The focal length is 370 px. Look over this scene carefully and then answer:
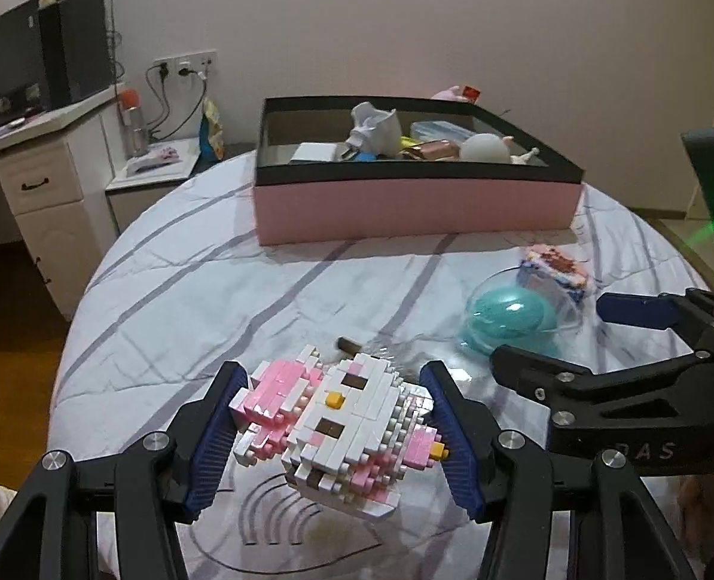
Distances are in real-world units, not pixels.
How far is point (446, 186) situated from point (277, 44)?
1.230 meters

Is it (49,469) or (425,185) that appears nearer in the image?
(49,469)

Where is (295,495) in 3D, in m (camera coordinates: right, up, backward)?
(-0.022, -0.079, -0.123)

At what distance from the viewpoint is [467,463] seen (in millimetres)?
75

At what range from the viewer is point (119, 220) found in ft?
3.347

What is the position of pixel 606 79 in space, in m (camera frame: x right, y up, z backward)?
(1.368, 1.095, -1.395)

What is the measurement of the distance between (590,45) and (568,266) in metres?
1.905

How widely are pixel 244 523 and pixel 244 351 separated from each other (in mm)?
87

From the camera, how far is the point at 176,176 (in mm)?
994

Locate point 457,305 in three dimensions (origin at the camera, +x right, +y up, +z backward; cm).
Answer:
(6.0, -0.9, -21.5)

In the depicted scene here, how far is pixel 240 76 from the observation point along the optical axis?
1153mm

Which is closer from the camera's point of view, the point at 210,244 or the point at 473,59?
the point at 210,244

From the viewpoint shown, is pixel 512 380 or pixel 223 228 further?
pixel 223 228

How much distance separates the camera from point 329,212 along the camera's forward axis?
24.9 centimetres

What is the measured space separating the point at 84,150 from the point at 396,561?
1161 mm

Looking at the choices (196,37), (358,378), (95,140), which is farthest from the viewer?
(196,37)

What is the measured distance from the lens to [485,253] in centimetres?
26.2

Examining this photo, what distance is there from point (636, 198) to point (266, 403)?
9.214 ft

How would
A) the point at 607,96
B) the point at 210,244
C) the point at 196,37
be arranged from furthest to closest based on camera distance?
the point at 607,96
the point at 196,37
the point at 210,244

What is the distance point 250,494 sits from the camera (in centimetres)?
12.1

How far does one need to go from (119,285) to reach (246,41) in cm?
126.9

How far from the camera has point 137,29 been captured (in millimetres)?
916

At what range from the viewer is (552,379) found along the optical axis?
0.119 meters
